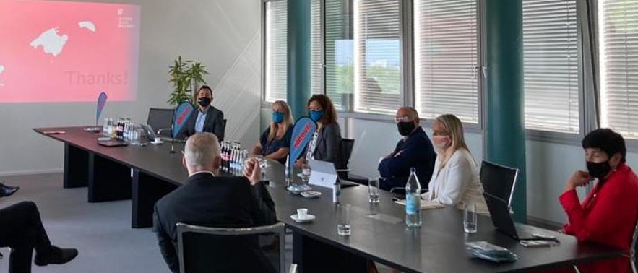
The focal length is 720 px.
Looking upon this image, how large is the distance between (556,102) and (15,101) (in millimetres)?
7148

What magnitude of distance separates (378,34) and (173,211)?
6.48m

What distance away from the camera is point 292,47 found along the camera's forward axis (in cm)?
969

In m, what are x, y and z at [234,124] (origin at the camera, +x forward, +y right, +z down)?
(11.65, -1.37, -0.19)

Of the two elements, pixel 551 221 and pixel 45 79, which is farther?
pixel 45 79

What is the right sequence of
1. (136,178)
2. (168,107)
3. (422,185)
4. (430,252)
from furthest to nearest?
(168,107)
(136,178)
(422,185)
(430,252)

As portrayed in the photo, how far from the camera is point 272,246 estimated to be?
8.84 ft

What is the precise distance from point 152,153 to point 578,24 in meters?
4.02

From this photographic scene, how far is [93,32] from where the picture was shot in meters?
10.4

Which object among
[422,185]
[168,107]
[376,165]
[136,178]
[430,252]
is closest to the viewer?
[430,252]

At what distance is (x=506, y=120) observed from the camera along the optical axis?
21.8 ft

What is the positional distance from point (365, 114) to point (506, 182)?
196 inches

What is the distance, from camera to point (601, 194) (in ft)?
11.1

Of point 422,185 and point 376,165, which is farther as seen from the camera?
point 376,165

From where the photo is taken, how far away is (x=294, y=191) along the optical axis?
4481 mm

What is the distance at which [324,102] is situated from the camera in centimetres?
631

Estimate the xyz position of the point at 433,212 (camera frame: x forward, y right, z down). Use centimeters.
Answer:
(392, 61, 41)

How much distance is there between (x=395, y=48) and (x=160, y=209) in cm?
622

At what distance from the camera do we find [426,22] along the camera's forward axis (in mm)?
8360

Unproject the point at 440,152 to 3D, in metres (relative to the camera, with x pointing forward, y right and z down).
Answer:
(4.42, 0.73, 0.09)

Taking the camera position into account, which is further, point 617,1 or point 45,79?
point 45,79

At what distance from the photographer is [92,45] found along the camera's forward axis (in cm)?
1045

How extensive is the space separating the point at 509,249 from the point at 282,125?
13.0 ft
